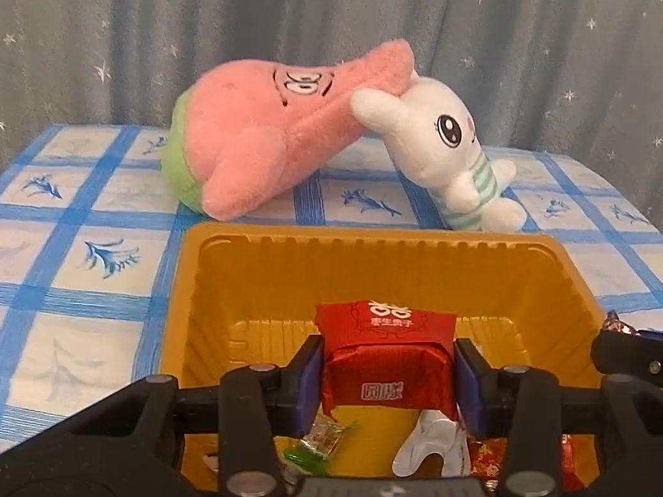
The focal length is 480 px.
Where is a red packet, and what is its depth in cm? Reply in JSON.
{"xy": [385, 352], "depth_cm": 13.1}
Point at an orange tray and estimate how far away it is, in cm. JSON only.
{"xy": [251, 275], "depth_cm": 30.1}
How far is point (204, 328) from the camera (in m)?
0.26
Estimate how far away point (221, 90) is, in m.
0.37
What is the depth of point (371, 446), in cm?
26.1
